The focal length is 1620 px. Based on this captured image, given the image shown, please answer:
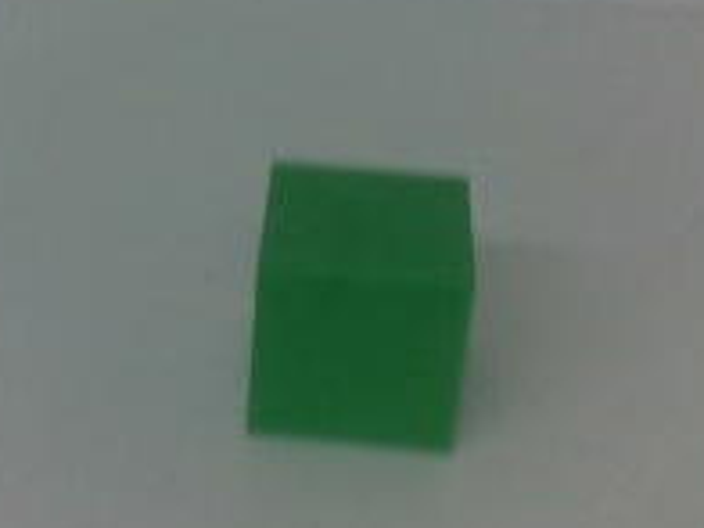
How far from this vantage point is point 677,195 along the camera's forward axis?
1.686 feet

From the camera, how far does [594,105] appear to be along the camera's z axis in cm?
56.1

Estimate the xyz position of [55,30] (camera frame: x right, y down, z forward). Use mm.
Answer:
(-107, -85, 579)

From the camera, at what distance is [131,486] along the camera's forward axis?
0.382 metres

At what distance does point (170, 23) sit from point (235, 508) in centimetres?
25.9

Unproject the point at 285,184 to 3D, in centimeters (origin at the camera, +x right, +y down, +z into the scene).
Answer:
(-1.7, -2.0, 40.6)

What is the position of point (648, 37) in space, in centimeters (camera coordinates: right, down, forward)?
(10.9, -8.4, 60.8)

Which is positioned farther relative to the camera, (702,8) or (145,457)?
(702,8)

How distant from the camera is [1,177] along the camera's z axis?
19.37 inches

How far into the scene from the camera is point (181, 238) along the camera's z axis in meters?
0.471

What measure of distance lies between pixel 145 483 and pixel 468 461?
7.8 cm

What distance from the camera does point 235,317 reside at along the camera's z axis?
442 mm

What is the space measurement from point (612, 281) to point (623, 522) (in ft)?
0.330

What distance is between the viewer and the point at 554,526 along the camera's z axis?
0.385 m

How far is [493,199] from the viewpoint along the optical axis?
505 mm

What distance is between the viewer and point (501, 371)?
1.418ft

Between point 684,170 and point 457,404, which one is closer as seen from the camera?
point 457,404

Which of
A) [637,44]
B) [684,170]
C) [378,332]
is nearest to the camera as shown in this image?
[378,332]

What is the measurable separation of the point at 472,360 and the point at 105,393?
9.7cm

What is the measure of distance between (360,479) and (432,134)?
0.565ft

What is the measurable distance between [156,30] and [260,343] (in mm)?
228

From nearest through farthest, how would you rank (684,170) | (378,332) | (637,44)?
(378,332) < (684,170) < (637,44)

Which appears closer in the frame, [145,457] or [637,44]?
[145,457]
